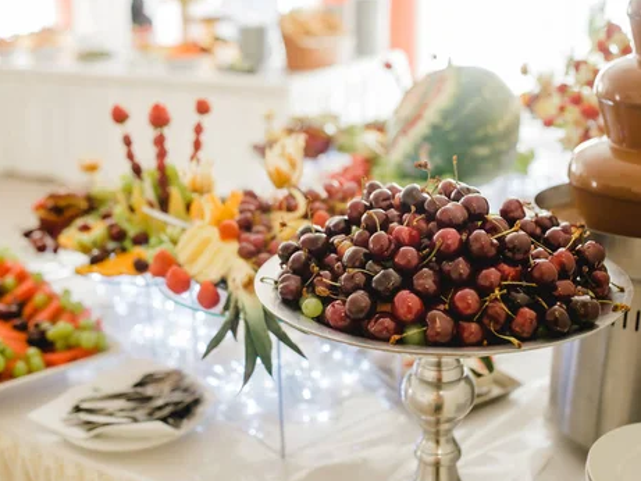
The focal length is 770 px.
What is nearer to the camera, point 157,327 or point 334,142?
point 157,327

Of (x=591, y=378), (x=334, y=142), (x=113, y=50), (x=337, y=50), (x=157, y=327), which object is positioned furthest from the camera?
(x=113, y=50)

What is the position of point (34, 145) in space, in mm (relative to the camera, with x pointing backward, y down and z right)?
(-3447, -422, -1265)

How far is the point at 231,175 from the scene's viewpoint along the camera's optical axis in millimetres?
2961

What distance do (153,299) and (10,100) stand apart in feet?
8.68

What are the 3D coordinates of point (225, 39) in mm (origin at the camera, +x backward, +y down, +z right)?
(-3322, -869, -408)

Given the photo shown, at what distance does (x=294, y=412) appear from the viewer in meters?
0.89

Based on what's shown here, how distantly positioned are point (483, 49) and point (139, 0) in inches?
94.8

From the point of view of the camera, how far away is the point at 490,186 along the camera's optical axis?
1.33m

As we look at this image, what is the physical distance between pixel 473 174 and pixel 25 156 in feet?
9.30

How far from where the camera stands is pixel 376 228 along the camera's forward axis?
0.58 m

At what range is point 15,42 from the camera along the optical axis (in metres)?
3.68

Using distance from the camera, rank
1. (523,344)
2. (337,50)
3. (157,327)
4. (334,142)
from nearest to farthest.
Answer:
(523,344)
(157,327)
(334,142)
(337,50)

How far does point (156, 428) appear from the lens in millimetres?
811

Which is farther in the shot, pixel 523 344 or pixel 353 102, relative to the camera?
pixel 353 102

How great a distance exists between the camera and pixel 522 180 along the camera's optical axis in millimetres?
1432

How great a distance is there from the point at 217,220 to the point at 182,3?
9.18ft

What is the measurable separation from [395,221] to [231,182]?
1977 mm

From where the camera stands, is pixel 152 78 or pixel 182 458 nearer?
pixel 182 458

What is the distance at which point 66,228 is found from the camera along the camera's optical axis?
1182 millimetres

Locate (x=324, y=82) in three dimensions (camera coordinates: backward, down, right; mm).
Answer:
(-2909, -601, 16)

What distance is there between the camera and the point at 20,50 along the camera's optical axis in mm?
3652

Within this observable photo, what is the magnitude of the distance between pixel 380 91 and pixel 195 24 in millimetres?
934
